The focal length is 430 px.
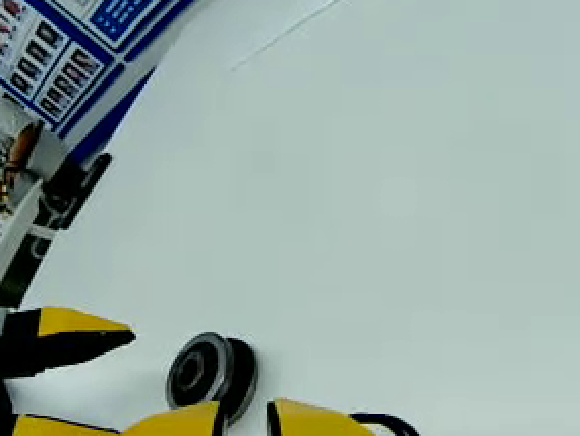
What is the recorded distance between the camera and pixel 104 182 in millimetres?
617

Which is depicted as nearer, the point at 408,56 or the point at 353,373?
the point at 353,373

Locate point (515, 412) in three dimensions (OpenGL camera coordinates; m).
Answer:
(0.064, -0.054, -0.099)

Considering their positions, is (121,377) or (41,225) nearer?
(121,377)

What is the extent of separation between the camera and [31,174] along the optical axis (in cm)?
207.5

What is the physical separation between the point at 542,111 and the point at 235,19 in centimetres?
60.5

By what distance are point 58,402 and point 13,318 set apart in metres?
0.160

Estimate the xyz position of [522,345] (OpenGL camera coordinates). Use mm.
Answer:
(69, -37, -110)

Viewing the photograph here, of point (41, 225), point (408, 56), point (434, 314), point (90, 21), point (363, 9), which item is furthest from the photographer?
point (90, 21)

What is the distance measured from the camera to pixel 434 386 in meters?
0.122

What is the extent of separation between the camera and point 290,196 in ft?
0.786

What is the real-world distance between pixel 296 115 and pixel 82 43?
2893mm

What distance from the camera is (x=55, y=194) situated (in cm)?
205.6

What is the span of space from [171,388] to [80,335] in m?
0.050

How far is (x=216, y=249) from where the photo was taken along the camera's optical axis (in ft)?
0.860

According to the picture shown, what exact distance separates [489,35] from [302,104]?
142mm

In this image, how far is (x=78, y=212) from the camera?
638 millimetres

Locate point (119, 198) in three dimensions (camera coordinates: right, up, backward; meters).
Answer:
(-0.208, 0.023, -0.497)

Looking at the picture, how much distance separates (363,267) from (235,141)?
0.668 feet

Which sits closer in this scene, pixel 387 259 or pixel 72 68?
pixel 387 259

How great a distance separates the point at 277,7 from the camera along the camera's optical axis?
1.700 feet

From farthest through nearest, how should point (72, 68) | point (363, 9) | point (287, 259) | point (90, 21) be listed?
point (72, 68) → point (90, 21) → point (363, 9) → point (287, 259)

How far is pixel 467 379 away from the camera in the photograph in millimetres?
116
